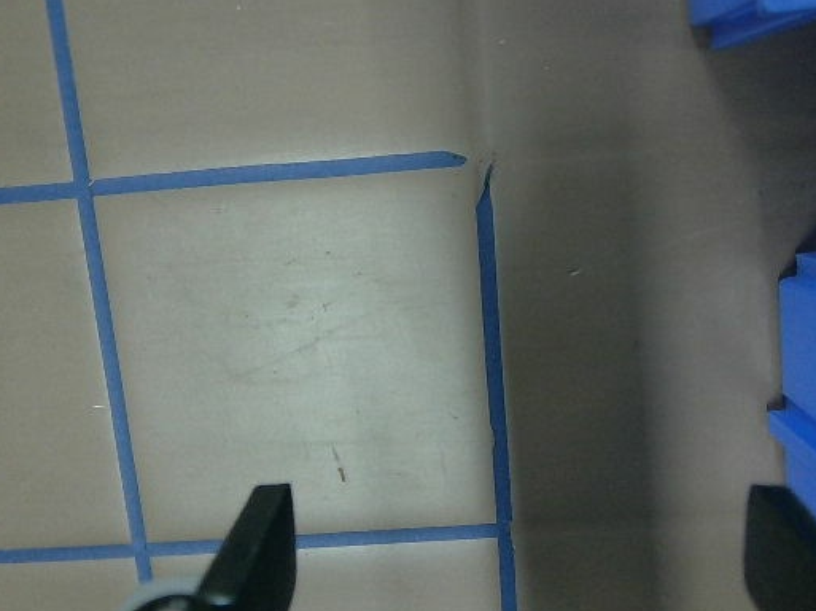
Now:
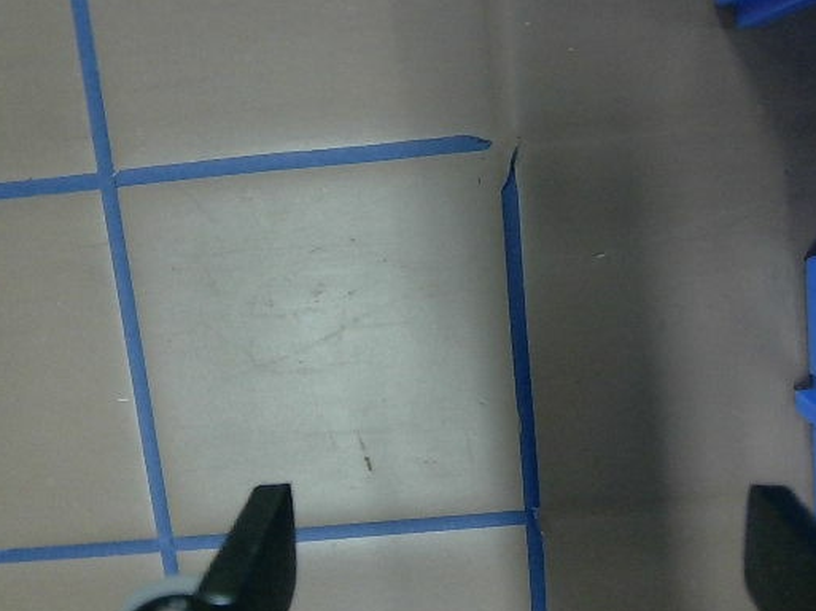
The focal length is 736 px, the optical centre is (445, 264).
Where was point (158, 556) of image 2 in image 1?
[132, 560]
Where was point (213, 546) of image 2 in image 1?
[187, 552]
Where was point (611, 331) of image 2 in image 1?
[584, 348]
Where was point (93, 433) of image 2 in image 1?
[68, 440]
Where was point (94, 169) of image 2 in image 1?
[70, 178]
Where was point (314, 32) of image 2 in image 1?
[291, 46]
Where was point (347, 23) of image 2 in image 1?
[324, 37]
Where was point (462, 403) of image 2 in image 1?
[435, 416]
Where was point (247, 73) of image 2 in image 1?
[224, 86]
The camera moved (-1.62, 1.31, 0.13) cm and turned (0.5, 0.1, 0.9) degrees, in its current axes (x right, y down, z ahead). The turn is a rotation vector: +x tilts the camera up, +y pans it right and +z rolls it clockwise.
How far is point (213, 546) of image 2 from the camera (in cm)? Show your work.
Match in image 1: (187, 552)
Lens distortion: small
Corrected for the turn = (187, 552) rotated by (-0.5, -0.1, -0.9) degrees = (189, 564)
Disparity in x = 189 − 213 = -24 px
Pixels from centre = 189 − 445 = -256 px
Depth = (focal length × move right − pixels from centre × move ahead) ÷ disparity = (736 × (-1.62) − (-256) × 0.13) ÷ (-24) = (-1192.32 − (-33.28)) ÷ (-24) = -1159.04 ÷ (-24) = 48.3 cm
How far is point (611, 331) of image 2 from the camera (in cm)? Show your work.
Match in image 1: (584, 348)
Lens distortion: small
Corrected for the turn = (584, 348) rotated by (-0.5, -0.1, -0.9) degrees = (584, 352)
Disparity in x = 584 − 611 = -27 px
Pixels from centre = 584 − 445 = 139 px
Depth = (focal length × move right − pixels from centre × move ahead) ÷ disparity = (736 × (-1.62) − 139 × 0.13) ÷ (-27) = (-1192.32 − 18.07) ÷ (-27) = -1210.39 ÷ (-27) = 44.8 cm
